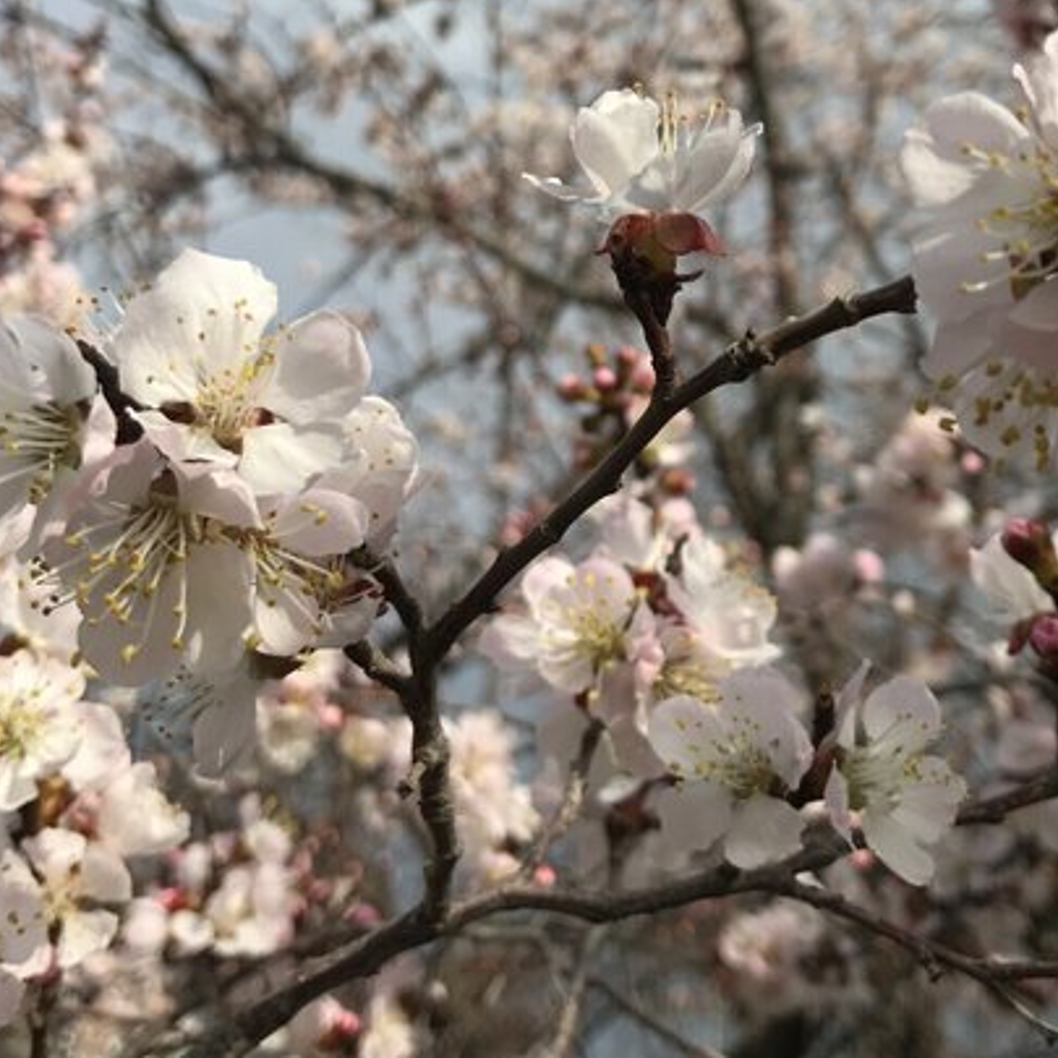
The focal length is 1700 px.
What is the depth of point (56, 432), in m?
0.15
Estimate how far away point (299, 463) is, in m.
0.14
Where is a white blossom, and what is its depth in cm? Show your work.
Location: (892, 774)
Edge pixels: (868, 670), (910, 881)
Apparent span = √((910 − 868)² + (881 − 670)²) = 215 px
Physical span ≈ 2.4 cm
Depth = focal length × physical span ÷ apparent span = 1700 × 2.4 ÷ 215 = 19.0 cm
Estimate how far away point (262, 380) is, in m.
0.15
